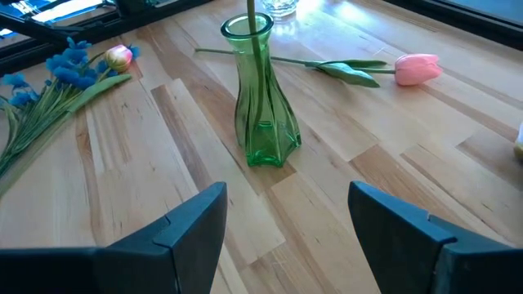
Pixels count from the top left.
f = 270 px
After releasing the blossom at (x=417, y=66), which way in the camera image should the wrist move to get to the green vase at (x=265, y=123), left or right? Left.
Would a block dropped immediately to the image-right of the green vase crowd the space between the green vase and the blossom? Yes.
